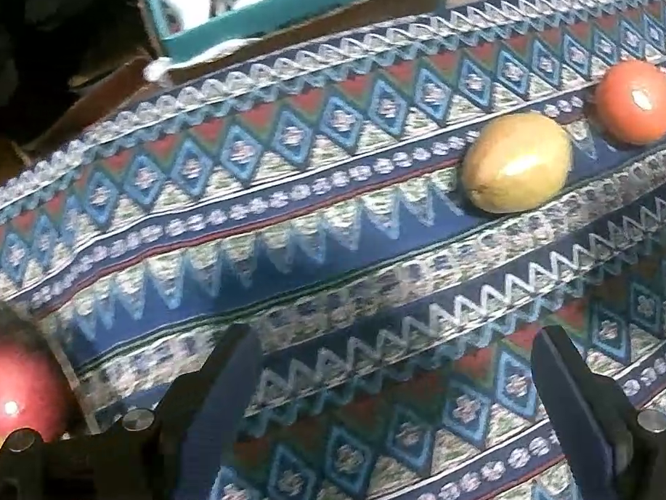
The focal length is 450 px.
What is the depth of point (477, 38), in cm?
33.4
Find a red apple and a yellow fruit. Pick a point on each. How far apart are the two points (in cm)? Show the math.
Red apple: pixel (35, 382), depth: about 17.1 cm
Yellow fruit: pixel (515, 166), depth: about 24.6 cm
Offset in the image plane: about 29.0 cm
Depth offset = 24.6 - 17.1 = 7.5 cm
Distance = sqrt(offset in the image plane^2 + depth offset^2) = sqrt(29.0^2 + 7.5^2) = 30.0 cm
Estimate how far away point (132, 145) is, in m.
0.273
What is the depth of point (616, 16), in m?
0.361
